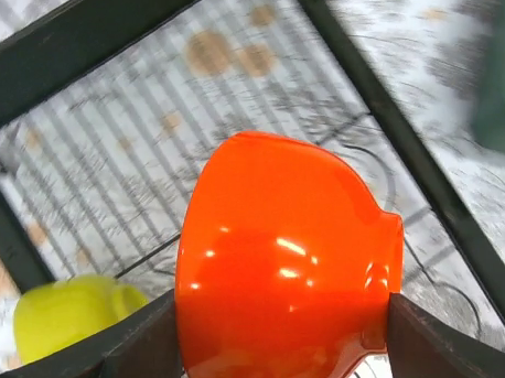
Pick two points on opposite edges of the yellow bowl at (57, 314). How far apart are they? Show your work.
Real size ~ 6.9 cm
Edges: (14, 334), (125, 284)
Apparent size = sqrt((125 - 14)**2 + (334 - 284)**2) = 122 px
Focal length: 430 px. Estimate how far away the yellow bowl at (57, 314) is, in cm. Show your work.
Depth = focal length * real size / apparent size = 430 * 6.9 / 122 = 24.3 cm
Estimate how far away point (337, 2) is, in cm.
36.4
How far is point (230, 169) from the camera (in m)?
0.139
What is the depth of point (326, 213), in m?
0.133
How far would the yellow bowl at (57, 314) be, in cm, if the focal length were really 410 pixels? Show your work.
Depth = focal length * real size / apparent size = 410 * 6.9 / 122 = 23.2 cm
